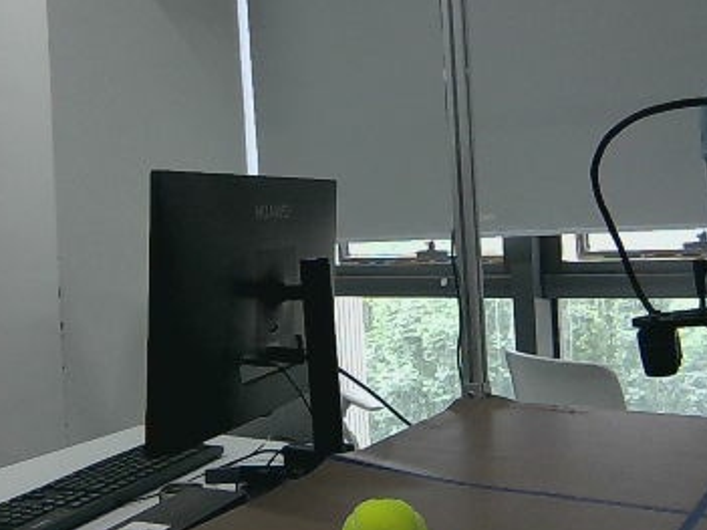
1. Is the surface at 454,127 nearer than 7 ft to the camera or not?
yes
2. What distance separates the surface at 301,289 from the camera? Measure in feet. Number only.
4.2
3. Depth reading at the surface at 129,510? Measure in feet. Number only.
4.1
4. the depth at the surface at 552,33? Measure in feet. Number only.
8.1
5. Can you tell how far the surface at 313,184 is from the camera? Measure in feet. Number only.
4.4
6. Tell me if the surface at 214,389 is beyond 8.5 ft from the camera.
no
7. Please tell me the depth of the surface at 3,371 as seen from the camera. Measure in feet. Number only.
7.7
